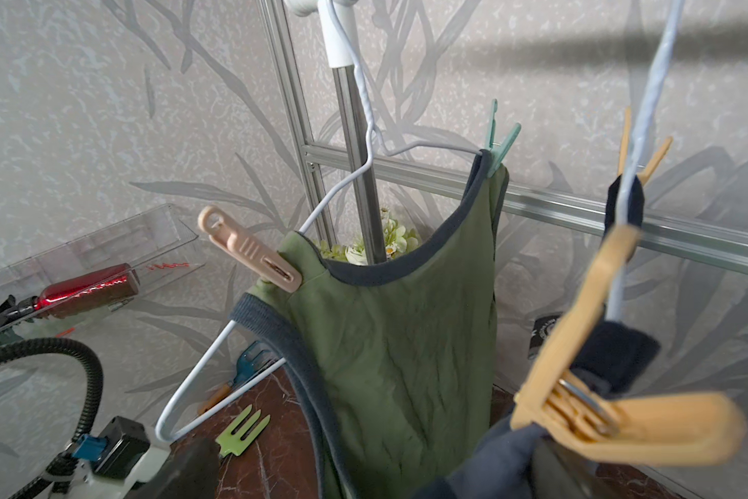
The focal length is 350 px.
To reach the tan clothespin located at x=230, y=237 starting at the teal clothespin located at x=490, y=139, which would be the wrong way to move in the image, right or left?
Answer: Right
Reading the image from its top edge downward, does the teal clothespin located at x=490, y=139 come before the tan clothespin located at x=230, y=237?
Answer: Yes
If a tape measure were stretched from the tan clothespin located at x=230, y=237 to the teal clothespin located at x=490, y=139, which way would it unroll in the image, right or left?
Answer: Right
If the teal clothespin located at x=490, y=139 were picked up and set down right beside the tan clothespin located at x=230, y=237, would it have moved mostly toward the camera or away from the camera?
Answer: Toward the camera
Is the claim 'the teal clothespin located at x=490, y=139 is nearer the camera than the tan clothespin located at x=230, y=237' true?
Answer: No
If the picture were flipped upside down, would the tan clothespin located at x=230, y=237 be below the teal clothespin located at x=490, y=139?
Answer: No
